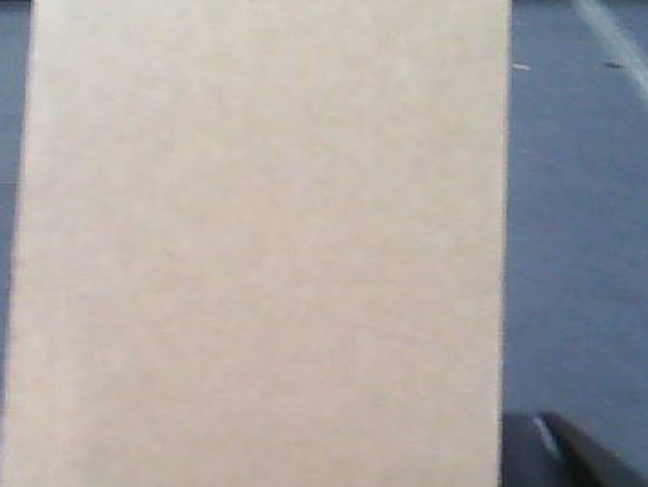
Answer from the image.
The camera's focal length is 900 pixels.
- Estimate the distance between the camera and the point at (147,248). No need to be exact.
- 88 millimetres.
- Identify whichever of the point at (325,395) and the point at (625,113) lies farther from the camera.
- The point at (625,113).
- What's the depth of the point at (496,244) in this frame? No need to be exact.
- 91 millimetres.
- From the camera, how far is the point at (95,340)? No need to be exact.
- 87 millimetres.
- The point at (147,248) from the point at (325,395), distance? No need to be exact.
- 23 millimetres.
- Are the camera and the point at (570,380) more than 710 millimetres apart? Answer yes or no.
- No.
